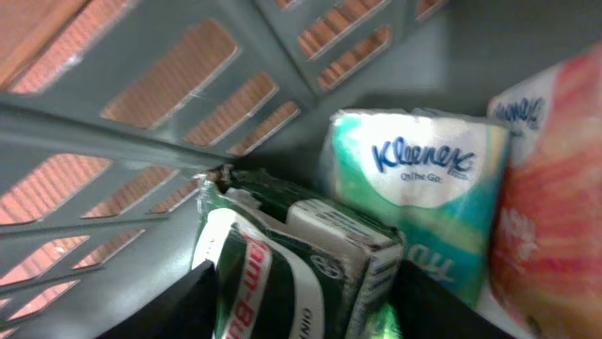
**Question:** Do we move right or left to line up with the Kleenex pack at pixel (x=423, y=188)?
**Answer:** right

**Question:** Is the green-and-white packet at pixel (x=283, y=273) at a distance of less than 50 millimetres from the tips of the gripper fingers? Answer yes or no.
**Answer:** yes

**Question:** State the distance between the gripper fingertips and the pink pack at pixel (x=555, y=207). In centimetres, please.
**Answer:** 6.9 centimetres

